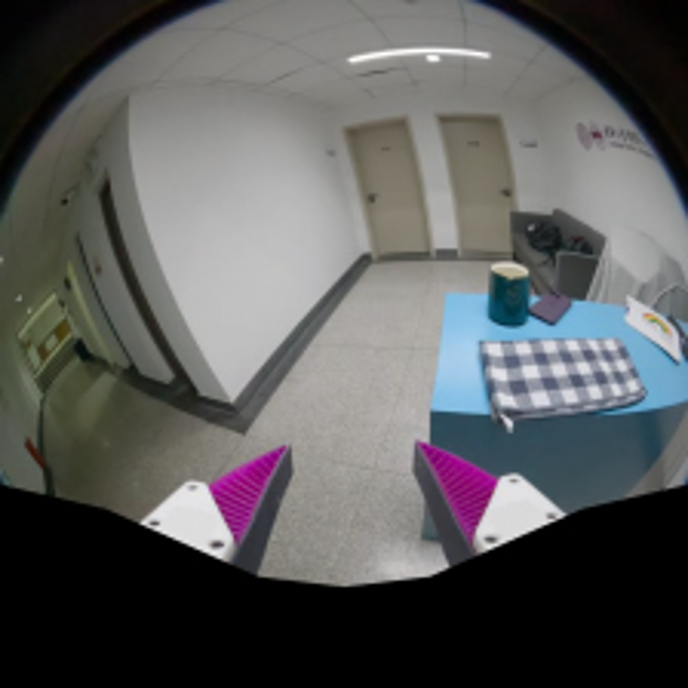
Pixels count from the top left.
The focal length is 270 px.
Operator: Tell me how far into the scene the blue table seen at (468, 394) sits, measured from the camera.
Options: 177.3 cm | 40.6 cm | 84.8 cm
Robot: 40.6 cm
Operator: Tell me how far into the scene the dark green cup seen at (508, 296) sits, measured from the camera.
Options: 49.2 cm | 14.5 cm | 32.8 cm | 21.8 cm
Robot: 49.2 cm
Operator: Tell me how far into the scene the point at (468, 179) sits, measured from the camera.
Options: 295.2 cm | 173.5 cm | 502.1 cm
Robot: 295.2 cm
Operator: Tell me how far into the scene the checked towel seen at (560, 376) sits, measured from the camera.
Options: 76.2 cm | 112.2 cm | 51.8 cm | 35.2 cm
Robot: 35.2 cm
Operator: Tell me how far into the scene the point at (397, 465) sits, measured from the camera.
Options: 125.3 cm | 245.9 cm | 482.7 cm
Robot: 125.3 cm
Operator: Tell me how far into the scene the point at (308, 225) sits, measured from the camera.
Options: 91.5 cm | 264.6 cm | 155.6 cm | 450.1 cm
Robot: 264.6 cm
